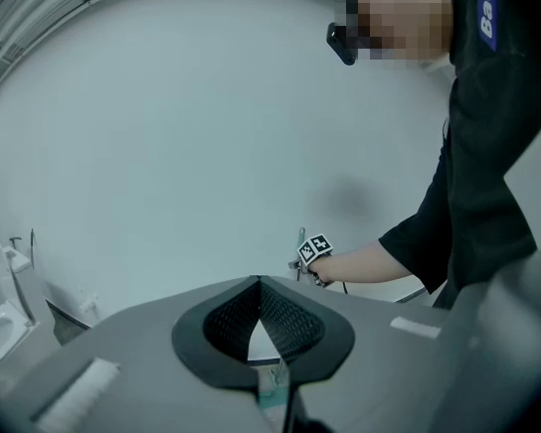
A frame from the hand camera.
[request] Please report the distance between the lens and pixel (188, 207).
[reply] Pixel (188, 207) sits about 537 mm away.
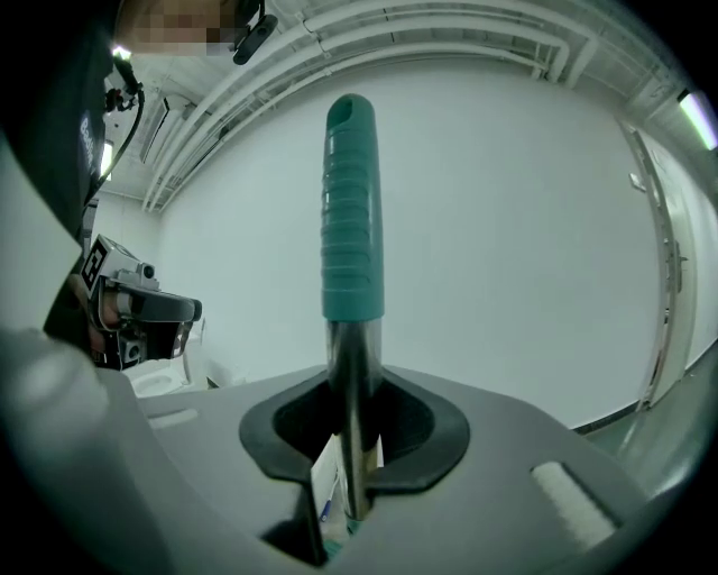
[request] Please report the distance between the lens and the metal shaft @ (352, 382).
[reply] The metal shaft @ (352, 382) sits about 91 mm away.
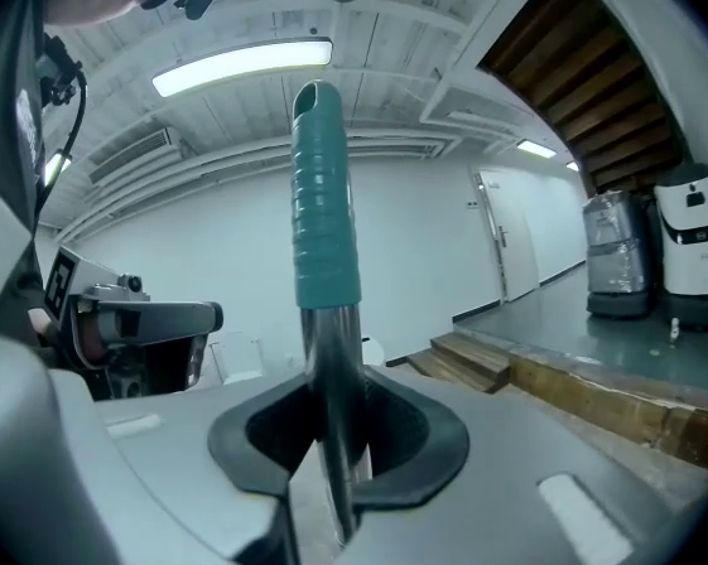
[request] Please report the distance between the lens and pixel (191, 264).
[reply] Pixel (191, 264) sits about 1721 mm away.
